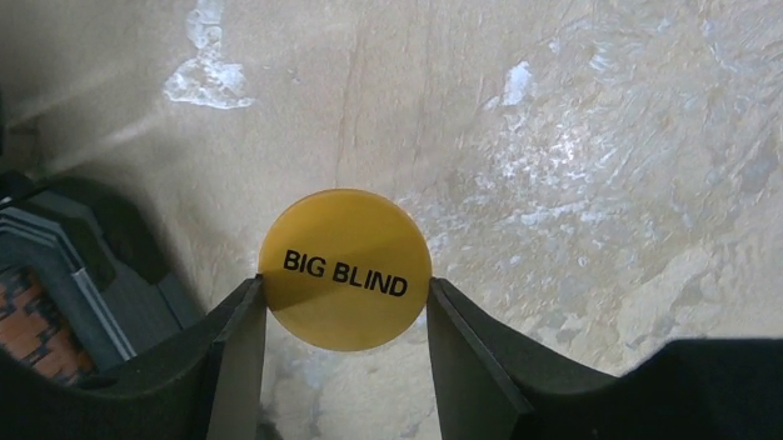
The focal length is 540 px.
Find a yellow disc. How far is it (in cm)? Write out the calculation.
Position in the image: (345, 263)
Opposite edges: (326, 192), (365, 348)
Span in pixels = √((365 - 326)² + (348 - 192)²) = 161 px
True span ≈ 4.4 cm
Distance from the camera = focal length × true span / span in pixels = 540 × 4.4 / 161 = 14.8 cm
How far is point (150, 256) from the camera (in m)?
0.202
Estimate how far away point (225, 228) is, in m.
0.218
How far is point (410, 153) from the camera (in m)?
0.205
